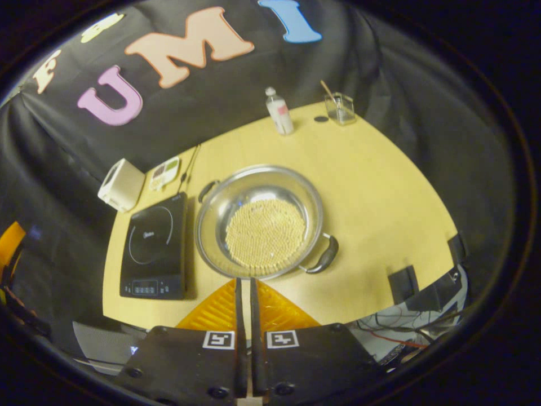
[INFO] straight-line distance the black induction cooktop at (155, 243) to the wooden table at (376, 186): 59cm.
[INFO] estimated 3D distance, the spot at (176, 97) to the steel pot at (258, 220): 59cm.
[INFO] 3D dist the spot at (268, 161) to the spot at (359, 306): 48cm.
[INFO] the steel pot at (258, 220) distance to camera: 43cm.
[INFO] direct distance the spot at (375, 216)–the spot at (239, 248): 31cm.
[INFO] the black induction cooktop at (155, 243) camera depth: 41cm.
